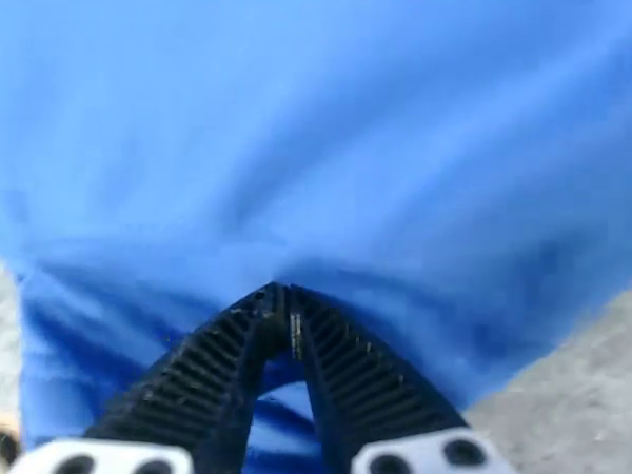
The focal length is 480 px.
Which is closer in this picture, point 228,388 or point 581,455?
point 228,388

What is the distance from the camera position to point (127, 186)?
11.2cm

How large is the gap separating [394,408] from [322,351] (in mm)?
21

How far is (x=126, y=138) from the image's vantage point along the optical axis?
4.17 inches

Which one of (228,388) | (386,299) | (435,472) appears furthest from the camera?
(386,299)

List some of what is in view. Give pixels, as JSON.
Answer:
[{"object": "fabric", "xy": [321, 125]}]

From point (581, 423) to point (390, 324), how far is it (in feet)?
0.200

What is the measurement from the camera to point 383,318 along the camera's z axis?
12.0 centimetres

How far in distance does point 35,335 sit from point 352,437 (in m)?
0.098

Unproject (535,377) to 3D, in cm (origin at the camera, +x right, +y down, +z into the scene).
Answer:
(5.6, 3.6, 12.4)

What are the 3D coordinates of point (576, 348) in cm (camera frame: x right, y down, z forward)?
(6.3, 2.7, 11.7)

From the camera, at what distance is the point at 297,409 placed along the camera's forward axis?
136 millimetres

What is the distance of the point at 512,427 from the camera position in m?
0.135

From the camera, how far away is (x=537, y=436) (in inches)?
5.34

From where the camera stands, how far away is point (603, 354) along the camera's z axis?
11.7 centimetres

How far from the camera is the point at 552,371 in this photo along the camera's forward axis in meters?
0.122

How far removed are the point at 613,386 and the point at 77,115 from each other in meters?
0.143

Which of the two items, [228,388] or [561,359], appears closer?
[228,388]
